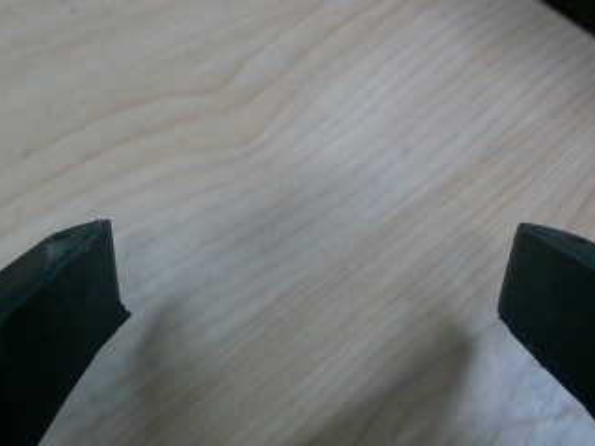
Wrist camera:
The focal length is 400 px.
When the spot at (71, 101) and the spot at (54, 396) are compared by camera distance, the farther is the spot at (71, 101).
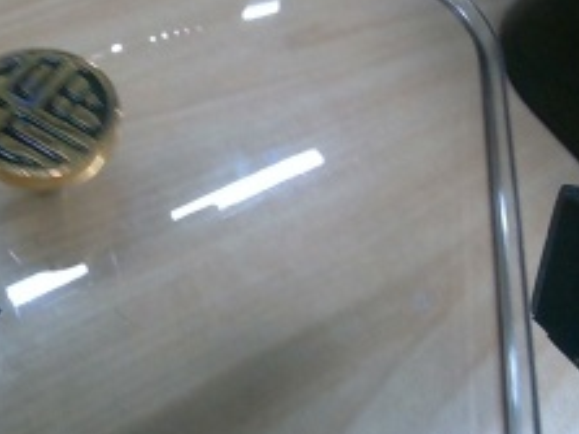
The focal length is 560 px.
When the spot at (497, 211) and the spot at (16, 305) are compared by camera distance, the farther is the spot at (497, 211).
